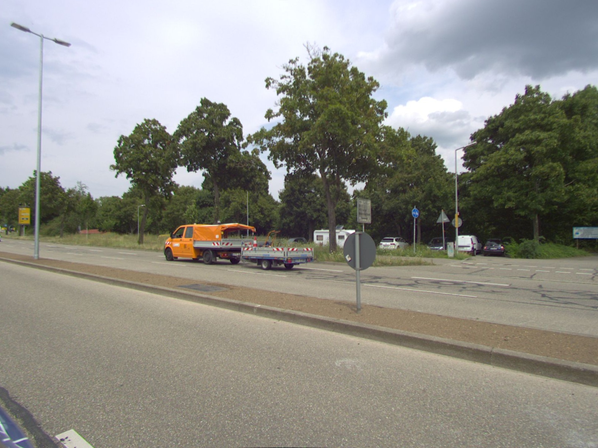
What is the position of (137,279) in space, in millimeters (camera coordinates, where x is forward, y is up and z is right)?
(9994, -1457, -4393)

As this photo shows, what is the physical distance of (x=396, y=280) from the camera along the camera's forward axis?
12815 mm

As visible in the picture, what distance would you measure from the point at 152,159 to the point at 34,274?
72.0 feet

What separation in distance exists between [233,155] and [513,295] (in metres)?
22.6

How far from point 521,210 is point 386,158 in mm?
23102

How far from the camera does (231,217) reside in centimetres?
5466

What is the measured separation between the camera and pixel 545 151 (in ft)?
95.4

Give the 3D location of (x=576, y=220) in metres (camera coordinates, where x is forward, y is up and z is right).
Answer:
(35.15, 0.36, 25.43)

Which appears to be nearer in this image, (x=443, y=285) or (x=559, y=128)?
(x=443, y=285)

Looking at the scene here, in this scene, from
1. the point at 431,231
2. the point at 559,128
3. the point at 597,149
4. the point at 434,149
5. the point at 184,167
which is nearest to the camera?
the point at 184,167

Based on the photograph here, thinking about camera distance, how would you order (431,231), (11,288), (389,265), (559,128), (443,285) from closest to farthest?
(11,288) < (443,285) < (389,265) < (559,128) < (431,231)

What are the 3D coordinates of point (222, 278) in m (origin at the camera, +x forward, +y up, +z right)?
(11.92, -1.70, -2.46)

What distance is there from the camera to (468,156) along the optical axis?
38.2 m

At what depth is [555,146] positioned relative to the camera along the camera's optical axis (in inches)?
1137

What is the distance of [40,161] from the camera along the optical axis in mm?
16700

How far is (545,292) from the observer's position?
10.4 metres

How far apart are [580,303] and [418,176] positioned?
1146 inches

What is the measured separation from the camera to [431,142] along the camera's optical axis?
4313 centimetres

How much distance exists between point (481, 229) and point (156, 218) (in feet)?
187

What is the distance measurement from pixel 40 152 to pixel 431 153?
38335 millimetres

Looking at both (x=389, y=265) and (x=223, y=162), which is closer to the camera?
(x=389, y=265)

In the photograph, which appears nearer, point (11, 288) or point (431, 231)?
point (11, 288)

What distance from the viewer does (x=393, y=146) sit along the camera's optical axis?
67.8 ft
